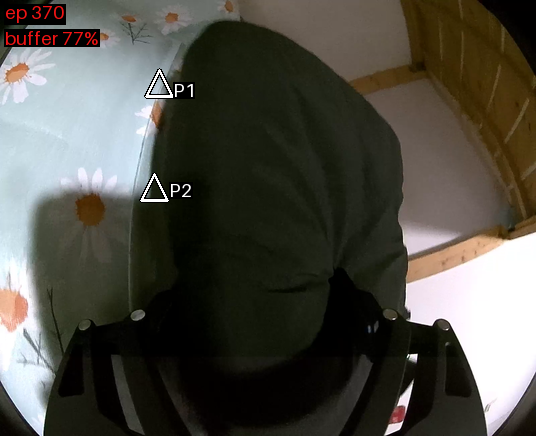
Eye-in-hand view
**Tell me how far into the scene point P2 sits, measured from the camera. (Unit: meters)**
Depth: 0.109 metres.

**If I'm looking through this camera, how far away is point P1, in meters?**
Its depth is about 0.125 metres.

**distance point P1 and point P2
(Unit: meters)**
0.099 metres

